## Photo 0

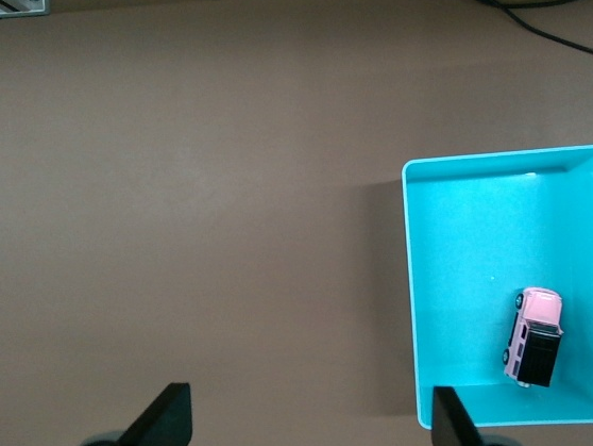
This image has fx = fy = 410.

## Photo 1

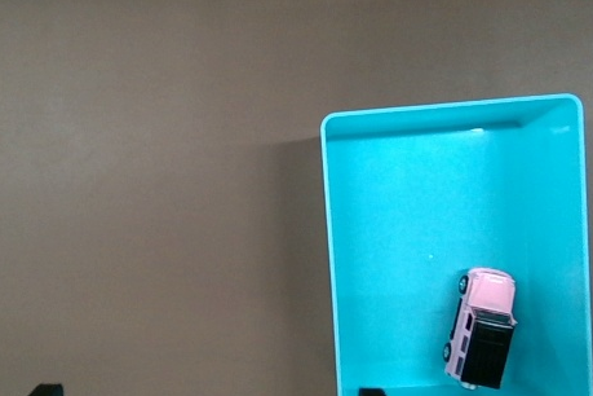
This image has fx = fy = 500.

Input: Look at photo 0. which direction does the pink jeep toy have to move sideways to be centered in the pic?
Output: left
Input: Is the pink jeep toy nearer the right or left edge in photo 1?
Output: right
